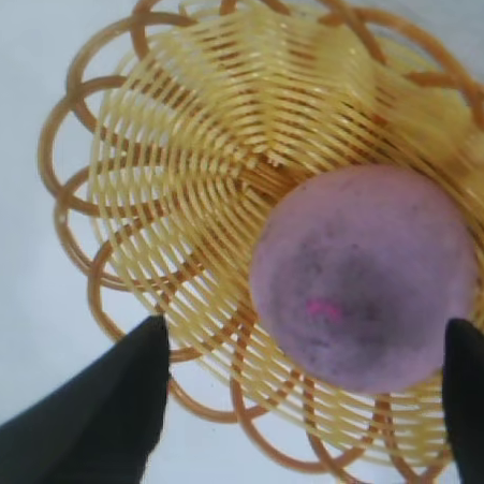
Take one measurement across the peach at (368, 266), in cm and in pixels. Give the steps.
Real size ~ 5.9 cm
Endpoints: (317, 377), (413, 172)
Size in pixels = sqrt((413 - 317)**2 + (377 - 172)**2) = 226 px
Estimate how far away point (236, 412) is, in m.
0.165
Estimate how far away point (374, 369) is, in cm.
13.0
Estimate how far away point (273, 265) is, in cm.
13.8
